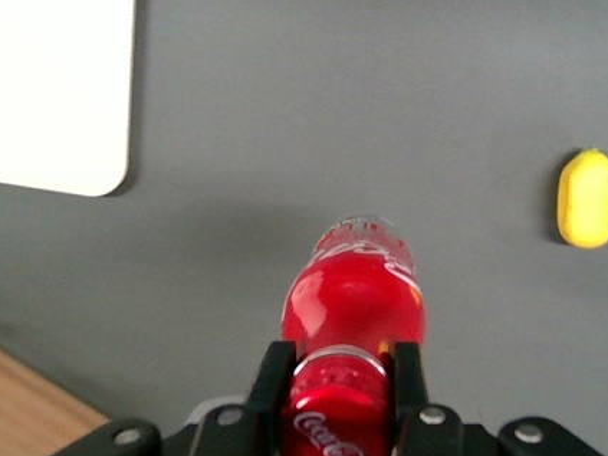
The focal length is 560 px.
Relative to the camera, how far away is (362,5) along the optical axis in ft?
1.52

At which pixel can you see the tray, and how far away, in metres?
(6, 23), 0.520 metres

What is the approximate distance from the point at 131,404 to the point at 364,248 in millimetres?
488

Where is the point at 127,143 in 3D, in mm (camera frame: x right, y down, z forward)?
(-163, -80, 533)

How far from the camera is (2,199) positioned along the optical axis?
0.57 metres

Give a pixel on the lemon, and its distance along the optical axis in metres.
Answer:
(587,196), 0.433 metres

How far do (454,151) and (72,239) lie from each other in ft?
1.24

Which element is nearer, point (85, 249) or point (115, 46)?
point (115, 46)

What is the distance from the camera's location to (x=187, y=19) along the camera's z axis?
1.617 ft

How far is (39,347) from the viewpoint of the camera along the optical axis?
60.9 centimetres

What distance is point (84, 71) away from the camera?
20.47 inches

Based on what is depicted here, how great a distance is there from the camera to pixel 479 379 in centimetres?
54.3

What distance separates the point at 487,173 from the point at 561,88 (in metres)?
0.10

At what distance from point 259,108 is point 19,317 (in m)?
0.33

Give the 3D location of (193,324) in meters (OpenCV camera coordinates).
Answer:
(-0.107, 0.094, 0.575)

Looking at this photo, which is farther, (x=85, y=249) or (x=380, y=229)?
(x=85, y=249)

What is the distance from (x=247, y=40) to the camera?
1.607 ft

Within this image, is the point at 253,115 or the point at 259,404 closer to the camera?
the point at 259,404

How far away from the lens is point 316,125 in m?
0.50

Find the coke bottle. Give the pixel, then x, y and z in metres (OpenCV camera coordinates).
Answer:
(351, 299), at (0.015, 0.021, 0.168)
